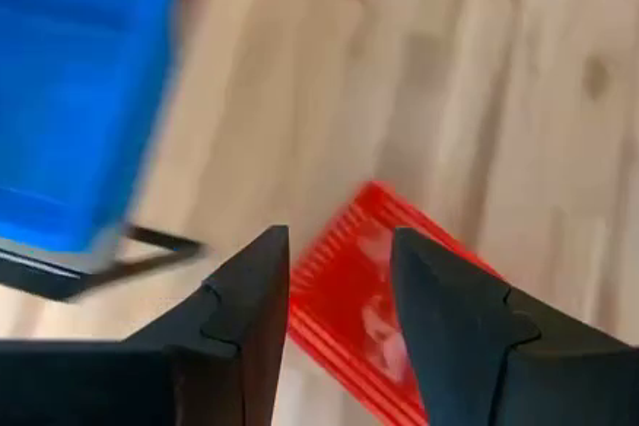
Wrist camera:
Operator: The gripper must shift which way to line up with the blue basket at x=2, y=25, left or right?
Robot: left
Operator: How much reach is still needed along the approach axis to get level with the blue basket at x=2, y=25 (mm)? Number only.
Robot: 165
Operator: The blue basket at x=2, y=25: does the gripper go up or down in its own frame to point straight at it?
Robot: up
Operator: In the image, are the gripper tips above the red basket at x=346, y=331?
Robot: yes
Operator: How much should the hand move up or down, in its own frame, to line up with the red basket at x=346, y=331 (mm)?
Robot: 176 down
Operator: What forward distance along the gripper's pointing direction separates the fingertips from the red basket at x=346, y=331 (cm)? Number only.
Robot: 18.8
